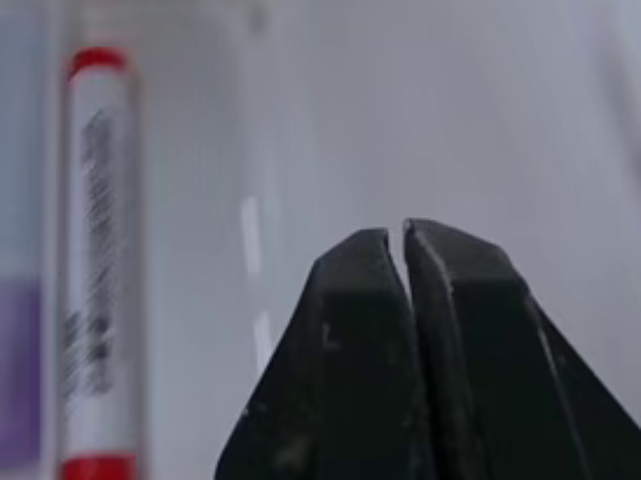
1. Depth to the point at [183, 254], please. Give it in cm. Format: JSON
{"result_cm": 20.2}
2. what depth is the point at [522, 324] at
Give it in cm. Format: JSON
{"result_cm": 7.4}
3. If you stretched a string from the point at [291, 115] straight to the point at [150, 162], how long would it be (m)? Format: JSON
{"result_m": 0.034}
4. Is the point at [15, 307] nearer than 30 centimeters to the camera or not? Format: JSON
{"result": true}
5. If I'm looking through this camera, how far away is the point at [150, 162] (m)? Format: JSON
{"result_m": 0.211}
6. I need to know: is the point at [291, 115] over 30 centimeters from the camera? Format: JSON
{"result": false}
